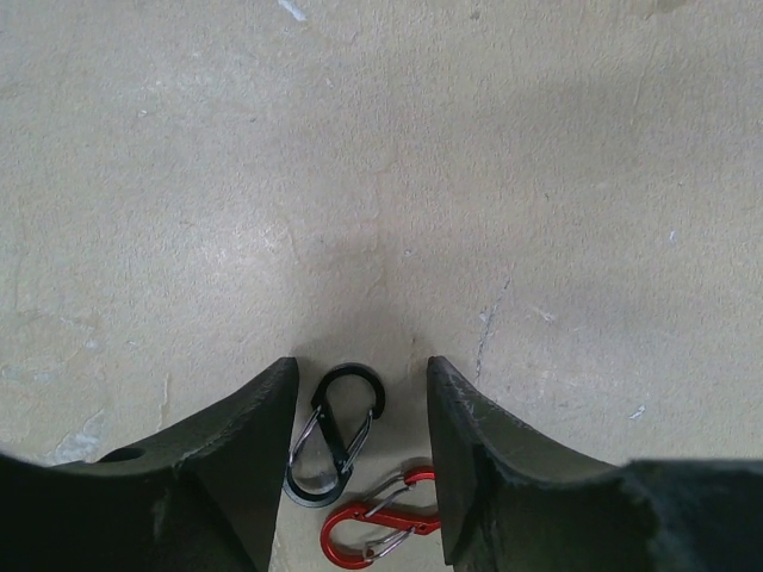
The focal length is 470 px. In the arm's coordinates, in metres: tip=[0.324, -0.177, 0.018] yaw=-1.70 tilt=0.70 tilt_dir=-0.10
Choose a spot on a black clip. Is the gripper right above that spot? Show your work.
Black clip: pixel (340, 435)
Where the gripper would land: (362, 365)
Offset right in the picture ≈ -0.007 m
Offset up in the picture ≈ -0.024 m
Picture right, in the arm's axes = (cos(yaw), sin(yaw)) = (cos(-1.70), sin(-1.70)) = (-0.129, -0.992)
Picture up, in the arm's axes = (-sin(yaw), cos(yaw)) = (0.992, -0.129)
Move = offset right * picture right + offset up * picture up = -0.007 * (-0.129, -0.992) + (-0.024) * (0.992, -0.129) = (-0.023, 0.010) m
New position = tip + move = (0.324, -0.177) + (-0.023, 0.010) = (0.301, -0.167) m
Length of the move = sqrt((-0.023)^2 + 0.010^2) = 0.025 m
Lined up (within 0.02 m)? 0.025 >= 0.02, so no
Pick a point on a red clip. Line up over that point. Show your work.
Red clip: pixel (382, 534)
Where the gripper would land: (362, 365)
Offset right in the picture ≈ 0.007 m
Offset up in the picture ≈ -0.062 m
Picture right, in the arm's axes = (cos(yaw), sin(yaw)) = (cos(-1.70), sin(-1.70)) = (-0.129, -0.992)
Picture up, in the arm's axes = (-sin(yaw), cos(yaw)) = (0.992, -0.129)
Move = offset right * picture right + offset up * picture up = 0.007 * (-0.129, -0.992) + (-0.062) * (0.992, -0.129) = (-0.062, 0.001) m
New position = tip + move = (0.324, -0.177) + (-0.062, 0.001) = (0.262, -0.176) m
Length of the move = sqrt((-0.062)^2 + 0.001^2) = 0.062 m
Lined up already (within 0.02 m)? 0.062 >= 0.02, so no
